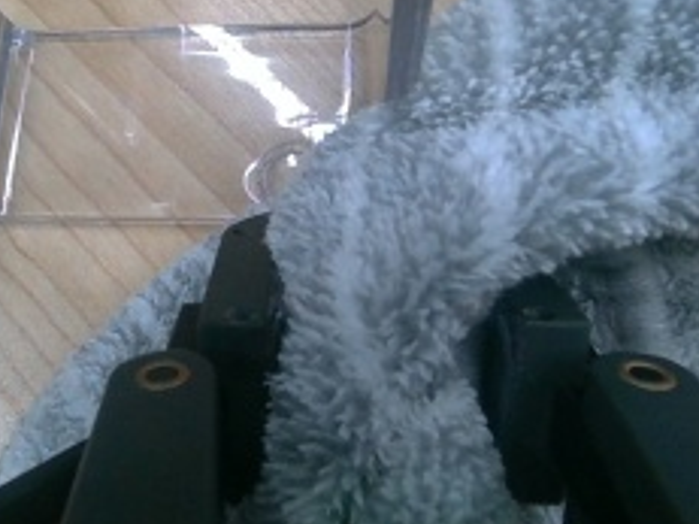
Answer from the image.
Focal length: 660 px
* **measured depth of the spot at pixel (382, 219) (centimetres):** 8.3
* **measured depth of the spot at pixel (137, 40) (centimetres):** 13.5
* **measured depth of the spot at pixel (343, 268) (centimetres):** 8.3
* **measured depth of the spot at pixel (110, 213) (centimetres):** 12.6
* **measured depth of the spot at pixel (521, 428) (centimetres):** 8.0
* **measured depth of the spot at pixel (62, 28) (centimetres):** 13.6
